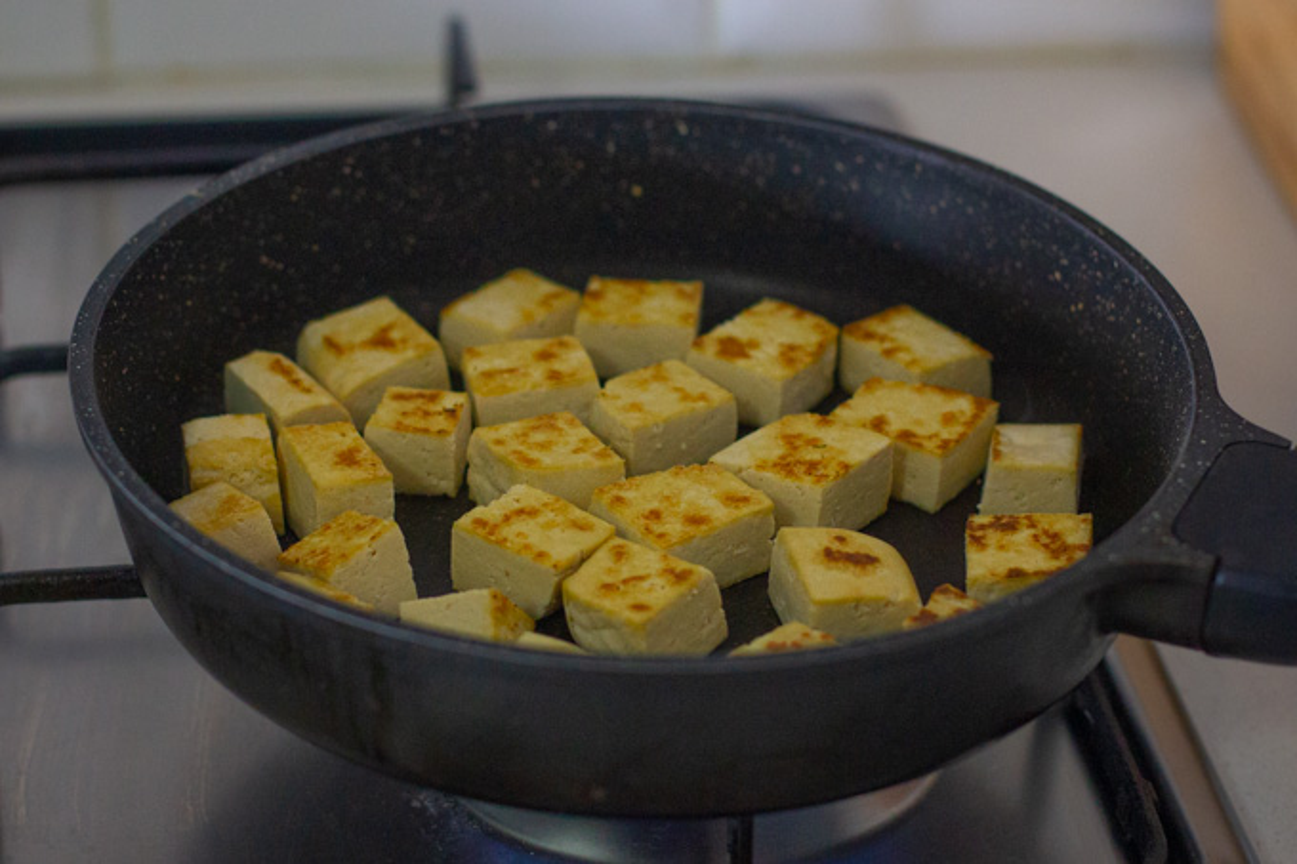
Measured along its longest side, the tofu cube at x=695, y=517 is about 4.5cm.
The physical length of the pale white tofu cube at x=815, y=470 comes to roughly 4.6cm.
